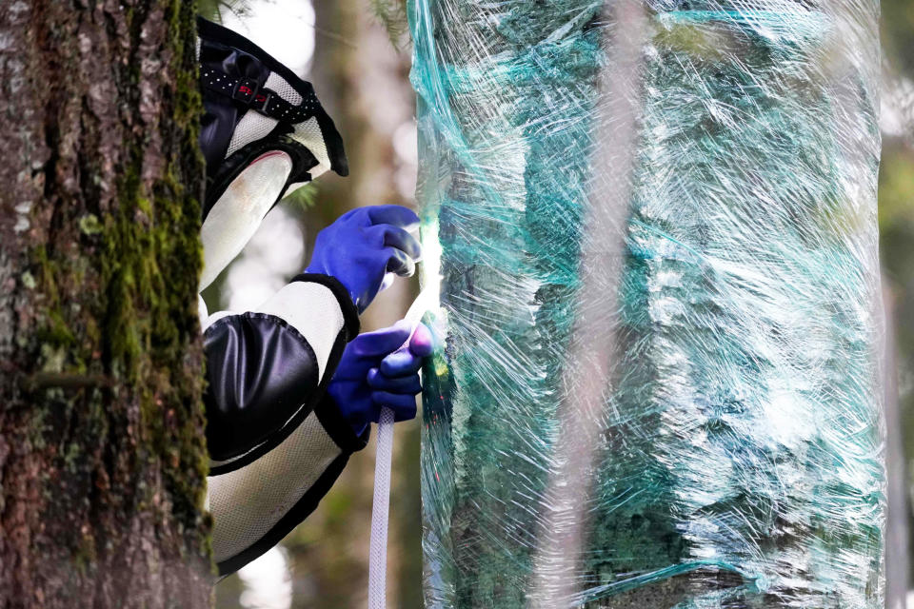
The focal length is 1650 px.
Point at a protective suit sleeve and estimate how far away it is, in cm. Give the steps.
Pixel: (272, 367)
Opposite edges: (211, 474), (331, 278)
Apparent span = sqrt((331 - 211)^2 + (474 - 278)^2) = 230 px
Physical span ≈ 28.5 cm
Distance = focal length * physical span / apparent span = 1650 * 28.5 / 230 = 204.5 cm
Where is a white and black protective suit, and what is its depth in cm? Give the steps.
Pixel: (282, 332)
Opposite edges: (251, 43), (274, 541)
Apparent span = sqrt((274 - 251)^2 + (541 - 43)^2) = 499 px
Physical span ≈ 65.3 cm
Distance = focal length * physical span / apparent span = 1650 * 65.3 / 499 = 215.9 cm
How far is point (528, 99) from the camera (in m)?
1.96
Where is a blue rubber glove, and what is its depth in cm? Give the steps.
Pixel: (367, 250)
Opposite edges: (307, 272), (418, 221)
Apparent span = sqrt((418 - 307)^2 + (272 - 221)^2) = 122 px
Physical span ≈ 16.3 cm
Distance = focal length * physical span / apparent span = 1650 * 16.3 / 122 = 220.5 cm
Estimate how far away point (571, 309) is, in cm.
190.9
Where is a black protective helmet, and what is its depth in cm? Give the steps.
Pixel: (258, 115)
Opposite edges: (197, 20), (309, 180)
Apparent span = sqrt((309 - 197)^2 + (180 - 20)^2) = 195 px
Physical span ≈ 25.6 cm
Distance = focal length * physical span / apparent span = 1650 * 25.6 / 195 = 216.6 cm
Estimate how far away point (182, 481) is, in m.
1.50
